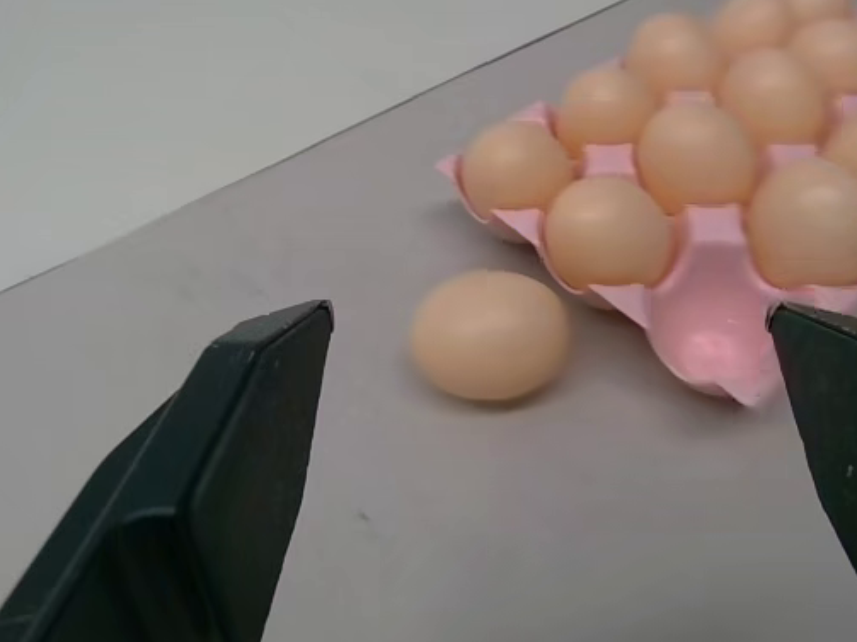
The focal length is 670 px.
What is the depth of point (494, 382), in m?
0.188
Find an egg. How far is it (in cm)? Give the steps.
Pixel: (489, 329)
Opposite edges: (411, 336), (569, 336)
Apparent size = 569 − 411 = 158 px
Physical size ≈ 4.6 cm
Depth = focal length × physical size ÷ apparent size = 670 × 4.6 ÷ 158 = 19.5 cm
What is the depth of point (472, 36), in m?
0.362
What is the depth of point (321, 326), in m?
0.096
